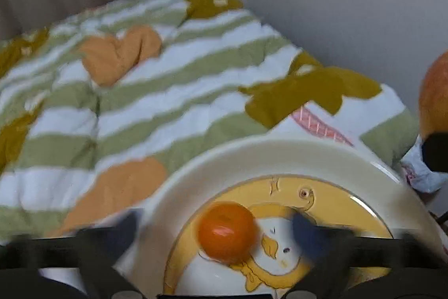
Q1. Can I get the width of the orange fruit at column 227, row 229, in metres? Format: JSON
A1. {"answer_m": 0.037}

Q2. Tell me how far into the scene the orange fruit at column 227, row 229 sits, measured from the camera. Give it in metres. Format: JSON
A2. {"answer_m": 0.167}

